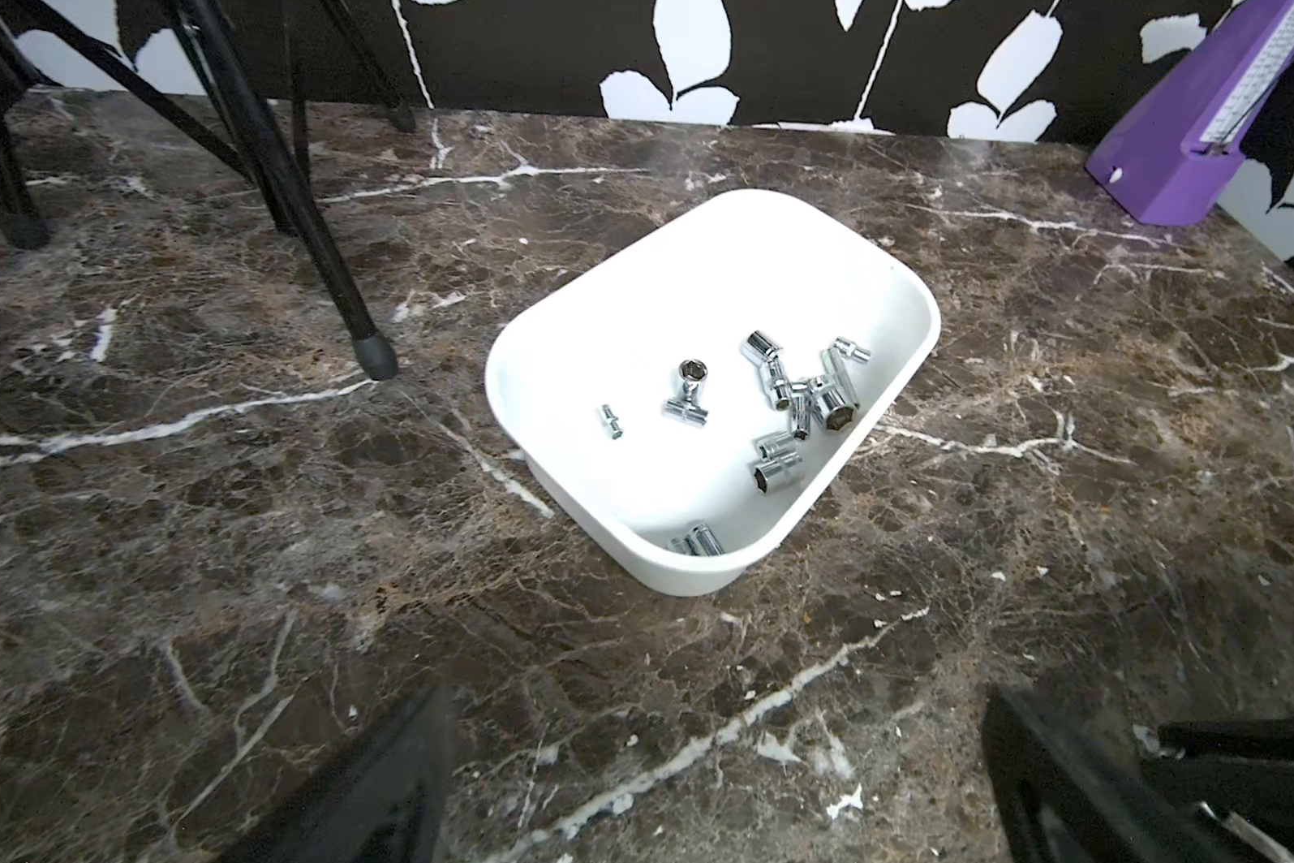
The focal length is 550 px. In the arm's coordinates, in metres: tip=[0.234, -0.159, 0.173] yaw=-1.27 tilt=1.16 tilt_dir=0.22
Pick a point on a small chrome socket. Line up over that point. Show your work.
Small chrome socket: at (780, 469)
Where the gripper would land: (655, 807)
Gap right in the image ≈ 0.057 m
Gap up in the image ≈ 0.146 m
Image right, in the arm's axes = (cos(yaw), sin(yaw)) = (cos(-1.27), sin(-1.27)) = (0.296, -0.955)
Image up, in the arm's axes = (-sin(yaw), cos(yaw)) = (0.955, 0.296)
Move = gap right × image right + gap up × image up = 0.057 × (0.296, -0.955) + 0.146 × (0.955, 0.296) = (0.156, -0.011) m
New position = tip + move = (0.234, -0.159) + (0.156, -0.011) = (0.390, -0.170) m
Distance to move = √(0.156² + (-0.011)²) = 0.156 m
Lined up before the move (within 0.02 m)? 0.156 ≥ 0.02, so no
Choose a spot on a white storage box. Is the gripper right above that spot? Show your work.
White storage box: at (754, 263)
Where the gripper would land: (655, 807)
Gap right in the image ≈ 0.044 m
Gap up in the image ≈ 0.300 m
Image right, in the arm's axes = (cos(yaw), sin(yaw)) = (cos(-1.27), sin(-1.27)) = (0.296, -0.955)
Image up, in the arm's axes = (-sin(yaw), cos(yaw)) = (0.955, 0.296)
Move = gap right × image right + gap up × image up = 0.044 × (0.296, -0.955) + 0.300 × (0.955, 0.296) = (0.300, 0.047) m
New position = tip + move = (0.234, -0.159) + (0.300, 0.047) = (0.534, -0.112) m
Distance to move = √(0.300² + 0.047²) = 0.304 m
Lined up (within 0.02 m)? 0.304 ≥ 0.02, so no
